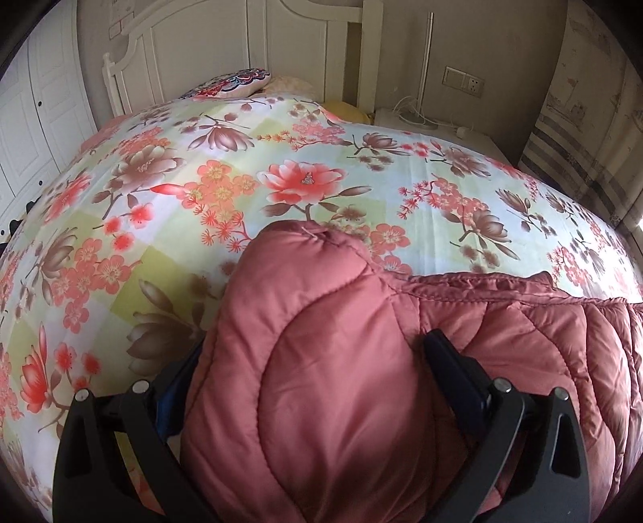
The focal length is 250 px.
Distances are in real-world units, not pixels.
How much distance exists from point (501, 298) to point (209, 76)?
126.0cm

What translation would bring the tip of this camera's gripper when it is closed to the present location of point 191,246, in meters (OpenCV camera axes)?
(-0.095, -0.049, 0.035)

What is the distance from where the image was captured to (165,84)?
82.9 cm

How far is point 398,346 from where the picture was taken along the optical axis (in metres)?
0.100

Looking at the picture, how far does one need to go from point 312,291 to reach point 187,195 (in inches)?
5.99

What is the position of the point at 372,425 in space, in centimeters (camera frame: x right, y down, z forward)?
(2.0, 6.0, 7.8)

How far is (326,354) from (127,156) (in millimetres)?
276

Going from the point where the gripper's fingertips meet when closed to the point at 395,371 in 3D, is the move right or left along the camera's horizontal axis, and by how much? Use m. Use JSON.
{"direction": "right", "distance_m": 0.031}

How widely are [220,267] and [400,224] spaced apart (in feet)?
0.479

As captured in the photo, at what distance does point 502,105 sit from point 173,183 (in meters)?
1.164

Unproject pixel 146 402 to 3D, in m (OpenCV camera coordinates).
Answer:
(-0.055, 0.044, 0.056)

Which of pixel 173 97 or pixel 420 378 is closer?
pixel 420 378

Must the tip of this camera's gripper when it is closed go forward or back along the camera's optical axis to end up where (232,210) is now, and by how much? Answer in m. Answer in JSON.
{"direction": "forward", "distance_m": 0.063}

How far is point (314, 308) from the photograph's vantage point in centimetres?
9.7

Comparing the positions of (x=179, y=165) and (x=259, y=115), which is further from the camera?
(x=259, y=115)

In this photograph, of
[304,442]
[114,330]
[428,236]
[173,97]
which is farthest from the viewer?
[173,97]

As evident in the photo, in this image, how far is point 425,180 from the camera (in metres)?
0.243

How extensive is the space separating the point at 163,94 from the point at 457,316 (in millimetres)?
1484

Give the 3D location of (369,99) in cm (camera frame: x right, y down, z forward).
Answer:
(19.3, -64.4, 79.9)

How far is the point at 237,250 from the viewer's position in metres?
0.176

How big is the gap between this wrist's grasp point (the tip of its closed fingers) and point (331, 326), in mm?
41

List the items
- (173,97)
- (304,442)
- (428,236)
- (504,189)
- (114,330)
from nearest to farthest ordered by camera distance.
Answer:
(304,442)
(114,330)
(428,236)
(504,189)
(173,97)

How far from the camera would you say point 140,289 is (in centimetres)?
13.5

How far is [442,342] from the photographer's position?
3.69 inches

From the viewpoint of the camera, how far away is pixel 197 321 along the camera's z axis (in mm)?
142

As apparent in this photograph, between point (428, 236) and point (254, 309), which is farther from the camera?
point (428, 236)

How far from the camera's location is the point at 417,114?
0.788m
